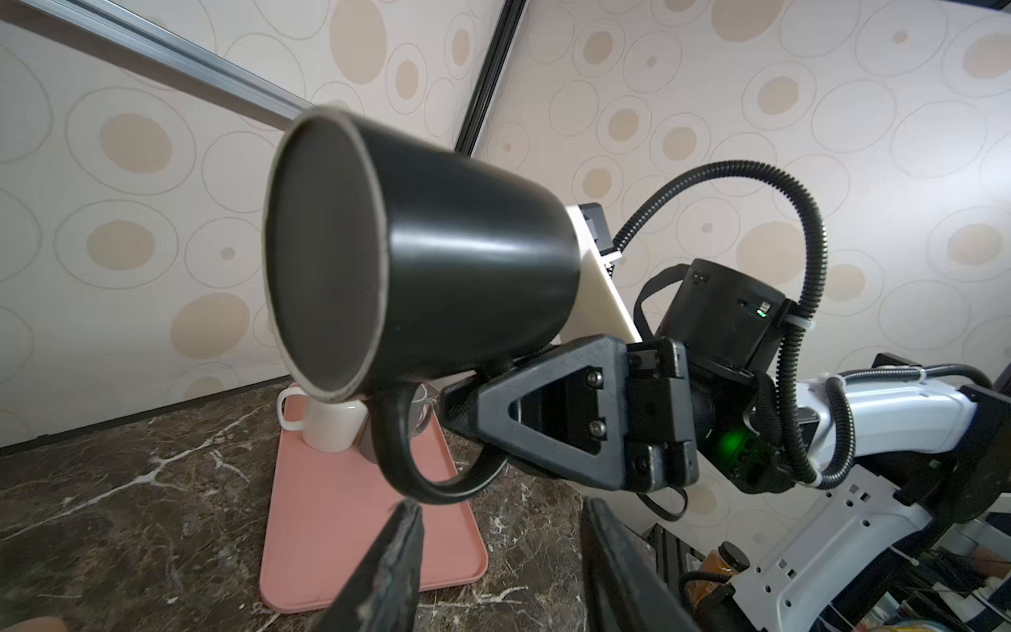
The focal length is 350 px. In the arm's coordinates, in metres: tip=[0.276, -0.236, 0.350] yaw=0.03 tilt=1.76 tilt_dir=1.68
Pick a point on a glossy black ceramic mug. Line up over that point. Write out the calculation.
Glossy black ceramic mug: pixel (437, 246)
Going straight down, the gripper lands: below the image
Error right in the image ~ -0.040 m
Error up in the image ~ 0.014 m
Image right, in the arm's axes = (cos(yaw), sin(yaw)) = (cos(0.03), sin(0.03)) = (1.000, 0.030)
Image up, in the arm's axes = (-sin(yaw), cos(yaw)) = (-0.030, 1.000)
Move = error right * image right + error up * image up = -0.040 * (1.000, 0.030) + 0.014 * (-0.030, 1.000) = (-0.040, 0.013) m
Target = tip + move = (0.276, -0.236) + (-0.040, 0.013) = (0.236, -0.223) m
Length of the move = sqrt((-0.040)**2 + 0.013**2) = 0.042 m
Lined up before moving (within 0.02 m)? 0.042 >= 0.02, so no
